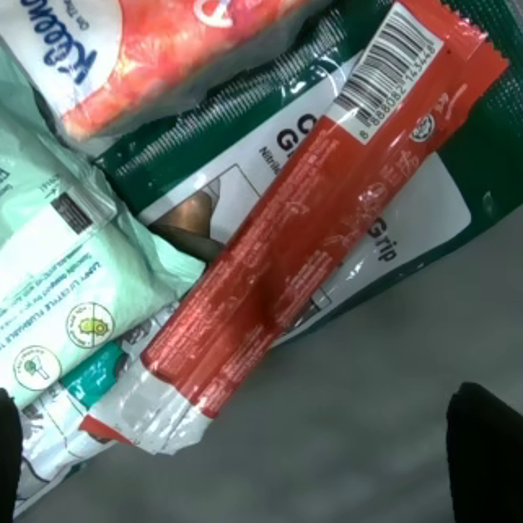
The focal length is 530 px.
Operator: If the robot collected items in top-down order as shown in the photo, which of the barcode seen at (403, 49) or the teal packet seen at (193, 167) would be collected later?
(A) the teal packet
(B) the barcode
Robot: A
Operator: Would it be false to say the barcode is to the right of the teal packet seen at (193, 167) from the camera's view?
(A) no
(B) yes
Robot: A
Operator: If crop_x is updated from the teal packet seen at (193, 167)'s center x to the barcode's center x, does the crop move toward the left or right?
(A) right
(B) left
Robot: A
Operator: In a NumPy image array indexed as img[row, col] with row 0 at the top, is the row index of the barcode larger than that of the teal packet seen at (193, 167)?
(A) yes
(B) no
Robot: B
